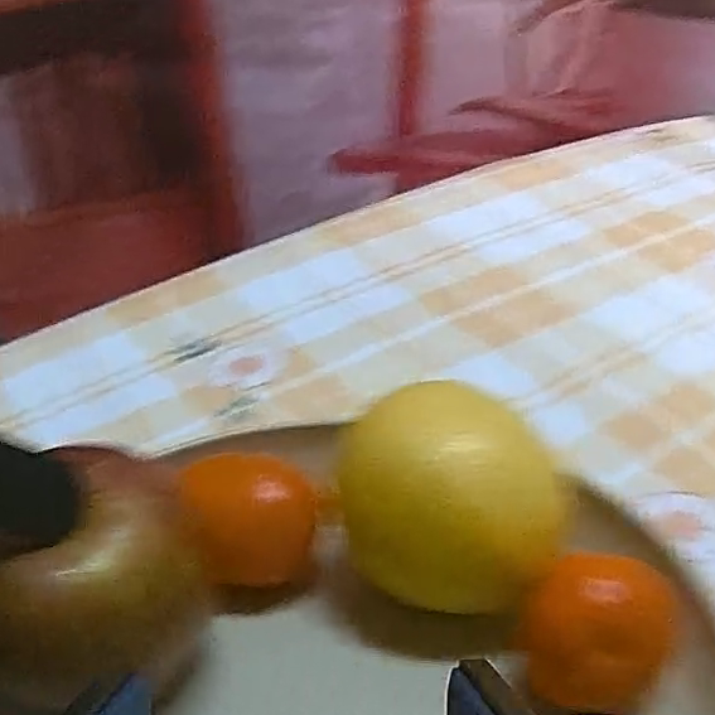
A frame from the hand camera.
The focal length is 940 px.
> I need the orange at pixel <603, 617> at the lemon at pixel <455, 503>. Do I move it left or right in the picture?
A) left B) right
A) left
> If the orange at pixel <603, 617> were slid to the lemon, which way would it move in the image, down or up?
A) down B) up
B) up
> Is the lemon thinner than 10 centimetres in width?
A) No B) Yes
B) Yes
